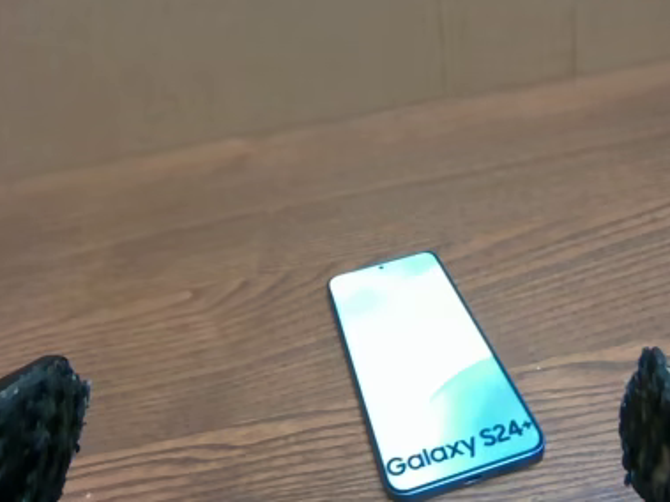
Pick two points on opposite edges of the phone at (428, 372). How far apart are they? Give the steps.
Actual size ≈ 7.4 cm
Edges: (359, 392), (493, 354)
Size in the image = √((493 − 359)² + (392 − 354)²) = 139 px
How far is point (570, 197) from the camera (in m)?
0.440
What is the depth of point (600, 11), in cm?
61.6
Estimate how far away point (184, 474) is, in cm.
28.0
